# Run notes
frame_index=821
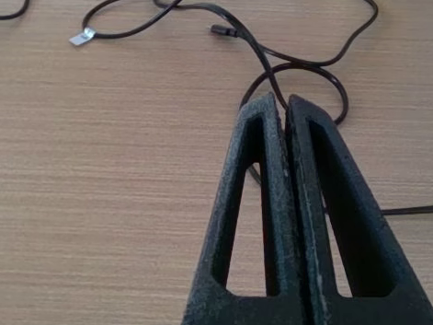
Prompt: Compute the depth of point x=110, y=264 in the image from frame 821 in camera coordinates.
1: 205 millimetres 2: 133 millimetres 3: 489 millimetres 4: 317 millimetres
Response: 4

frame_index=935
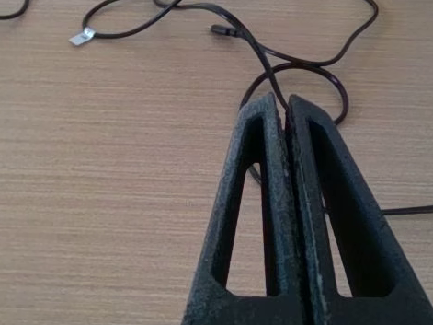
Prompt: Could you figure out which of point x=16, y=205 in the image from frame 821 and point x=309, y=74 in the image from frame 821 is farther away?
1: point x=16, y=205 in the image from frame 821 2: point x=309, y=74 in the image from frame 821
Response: 2

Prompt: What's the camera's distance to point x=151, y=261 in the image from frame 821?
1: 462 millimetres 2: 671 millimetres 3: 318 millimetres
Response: 3

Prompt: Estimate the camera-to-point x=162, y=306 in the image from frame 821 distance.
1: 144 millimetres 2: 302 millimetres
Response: 2

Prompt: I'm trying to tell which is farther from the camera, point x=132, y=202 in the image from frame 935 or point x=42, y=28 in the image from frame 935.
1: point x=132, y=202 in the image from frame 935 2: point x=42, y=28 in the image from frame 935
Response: 2

